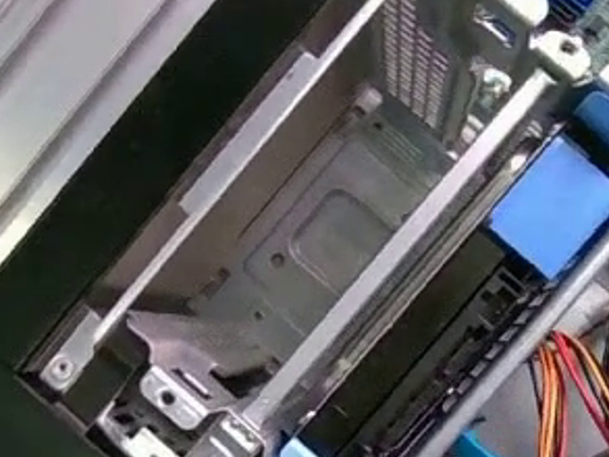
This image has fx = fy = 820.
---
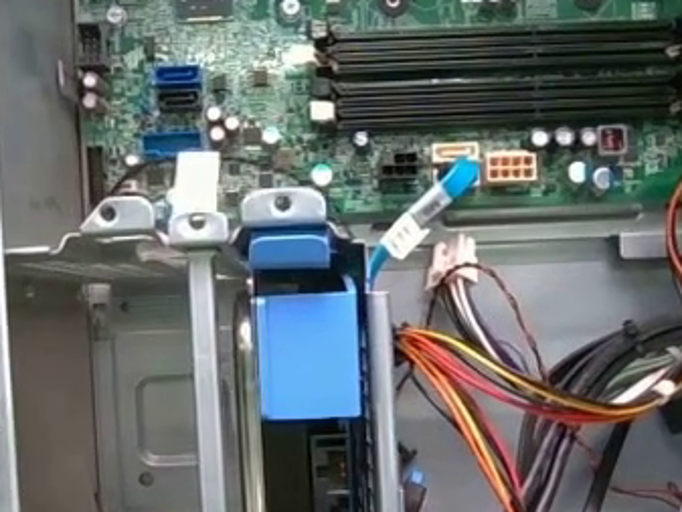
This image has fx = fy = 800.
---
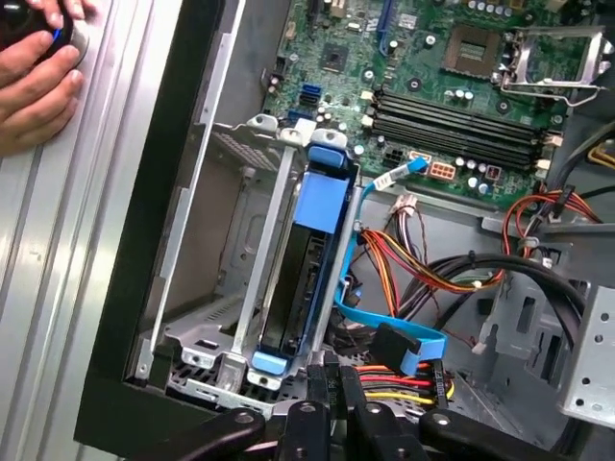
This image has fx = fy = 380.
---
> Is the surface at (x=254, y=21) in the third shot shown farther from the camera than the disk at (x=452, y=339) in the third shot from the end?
Yes
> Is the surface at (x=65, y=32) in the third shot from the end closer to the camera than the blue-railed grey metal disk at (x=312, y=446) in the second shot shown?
No
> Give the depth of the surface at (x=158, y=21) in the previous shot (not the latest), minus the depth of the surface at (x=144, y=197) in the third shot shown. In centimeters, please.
13.3
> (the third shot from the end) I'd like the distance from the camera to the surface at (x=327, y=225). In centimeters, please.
34.9
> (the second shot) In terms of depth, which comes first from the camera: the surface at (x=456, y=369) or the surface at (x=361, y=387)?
surface at (x=361, y=387)
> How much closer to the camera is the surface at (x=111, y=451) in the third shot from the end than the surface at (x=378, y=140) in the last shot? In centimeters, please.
12.8
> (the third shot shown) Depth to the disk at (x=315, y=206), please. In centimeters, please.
18.5
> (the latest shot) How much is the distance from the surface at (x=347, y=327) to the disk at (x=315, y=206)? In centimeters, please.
12.1
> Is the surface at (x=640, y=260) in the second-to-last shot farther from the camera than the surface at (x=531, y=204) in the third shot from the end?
Yes
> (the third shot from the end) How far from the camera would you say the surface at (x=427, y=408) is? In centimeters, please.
19.1
